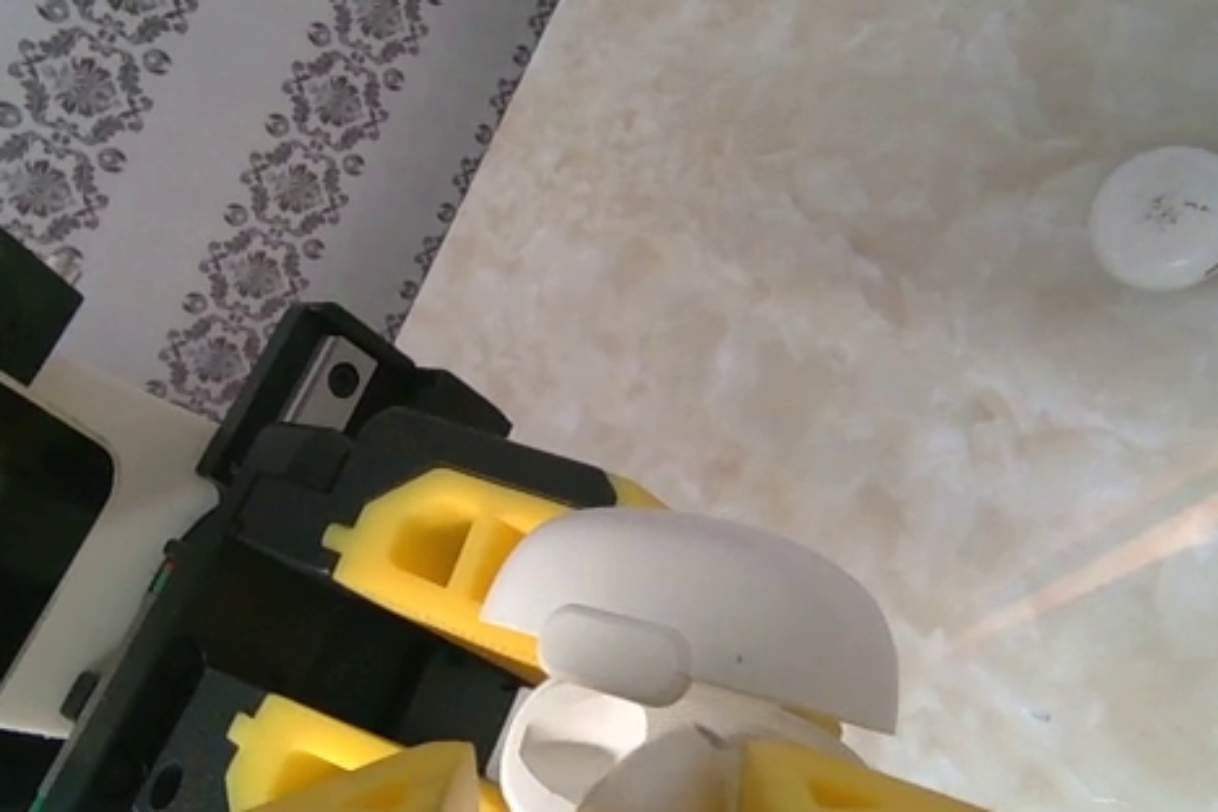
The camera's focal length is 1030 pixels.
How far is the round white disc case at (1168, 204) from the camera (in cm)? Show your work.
Actual size ≈ 4.9 cm
Endpoints: (1168, 147), (1168, 290)
Apparent size = 290 - 147 = 143 px
Distance from the camera = focal length × actual size / apparent size = 1030 × 4.9 / 143 = 35.3 cm
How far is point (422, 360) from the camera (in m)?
0.62
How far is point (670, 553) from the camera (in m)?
0.11
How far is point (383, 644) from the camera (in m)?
0.16
